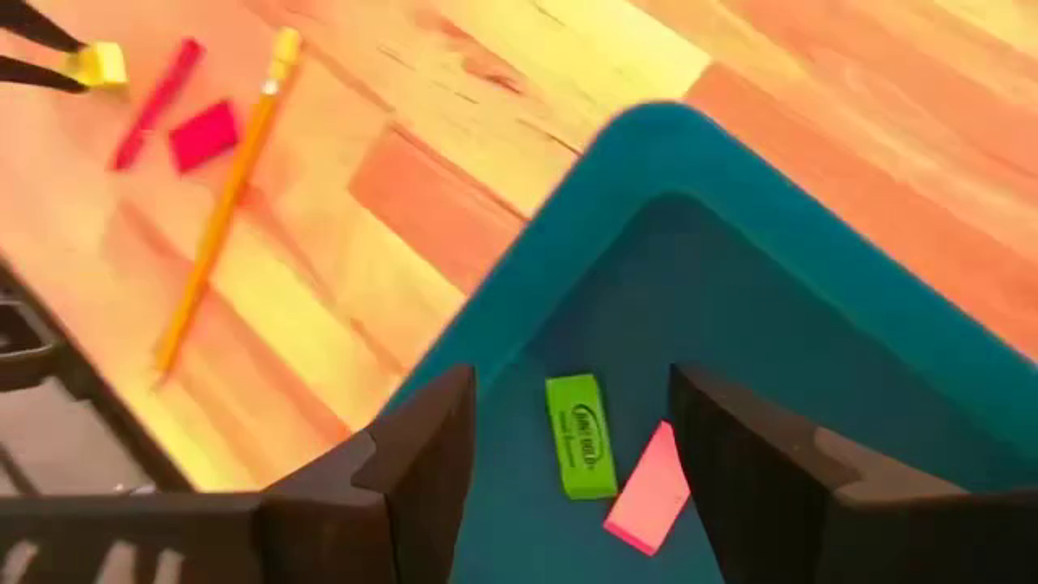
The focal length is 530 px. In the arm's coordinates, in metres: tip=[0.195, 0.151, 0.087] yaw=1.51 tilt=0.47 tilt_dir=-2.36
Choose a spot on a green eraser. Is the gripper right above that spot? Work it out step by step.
Green eraser: pixel (581, 448)
Where the gripper would land: (649, 330)
Offset right in the image ≈ -0.023 m
Offset up in the image ≈ -0.045 m
Image right, in the arm's axes = (cos(yaw), sin(yaw)) = (cos(1.51), sin(1.51)) = (0.061, 0.998)
Image up, in the arm's axes = (-sin(yaw), cos(yaw)) = (-0.998, 0.061)
Move = offset right × image right + offset up × image up = -0.023 × (0.061, 0.998) + (-0.045) × (-0.998, 0.061) = (0.044, -0.026) m
Goal = tip + move = (0.195, 0.151) + (0.044, -0.026) = (0.239, 0.125) m
Length of the move = √(0.044² + (-0.026)²) = 0.051 m
Lined up (within 0.02 m)? 0.051 ≥ 0.02, so no
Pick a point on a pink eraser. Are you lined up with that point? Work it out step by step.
Pink eraser: pixel (643, 516)
Where the gripper would land: (649, 330)
Offset right in the image ≈ 0.000 m
Offset up in the image ≈ -0.070 m
Image right, in the arm's axes = (cos(yaw), sin(yaw)) = (cos(1.51), sin(1.51)) = (0.061, 0.998)
Image up, in the arm's axes = (-sin(yaw), cos(yaw)) = (-0.998, 0.061)
Move = offset right × image right + offset up × image up = 0.000 × (0.061, 0.998) + (-0.070) × (-0.998, 0.061) = (0.070, -0.004) m
Goal = tip + move = (0.195, 0.151) + (0.070, -0.004) = (0.265, 0.147) m
Length of the move = √(0.070² + (-0.004)²) = 0.070 m
Lined up (within 0.02 m)? 0.070 ≥ 0.02, so no
